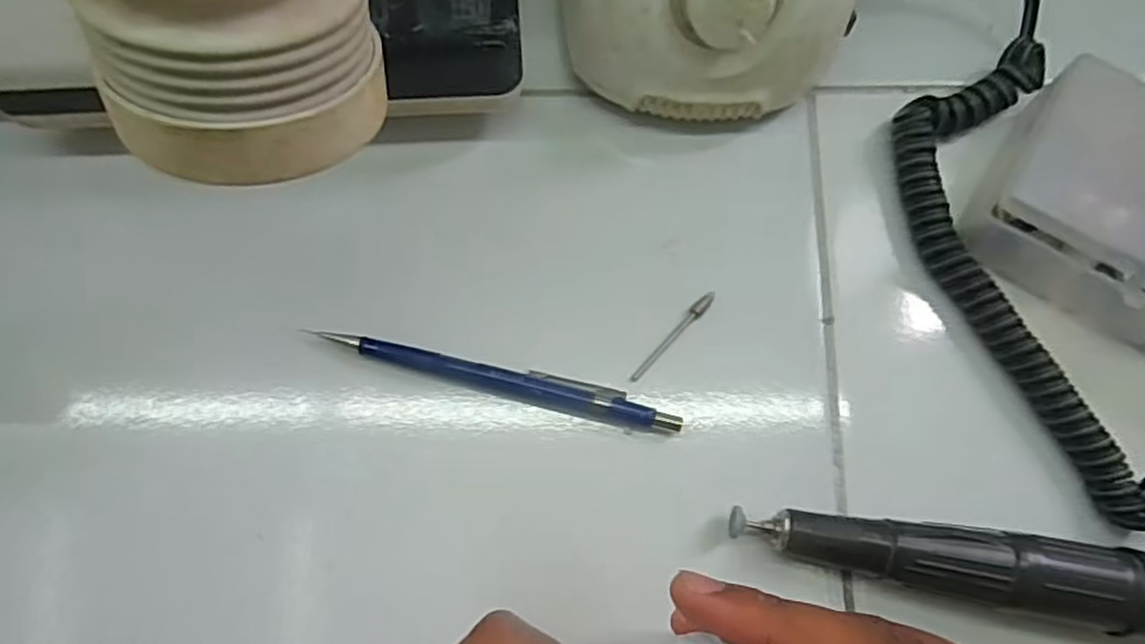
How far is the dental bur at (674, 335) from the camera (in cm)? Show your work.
Opposite edges: (714, 292), (627, 381)
Physical size parallel to the image plane ≈ 4.7 cm
Apparent size = √((714 - 627)² + (381 - 292)²) = 124 px
Focal length ≈ 690 px
Depth = focal length · physical size / apparent size = 690 · 4.7 / 124 = 26.2 cm
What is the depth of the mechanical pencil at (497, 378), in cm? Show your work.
Opposite edges: (316, 334), (682, 425)
Physical size parallel to the image plane ≈ 14.0 cm
Apparent size = √((682 - 316)² + (425 - 334)²) = 377 px
Depth = focal length · physical size / apparent size = 690 · 14.0 / 377 = 25.6 cm
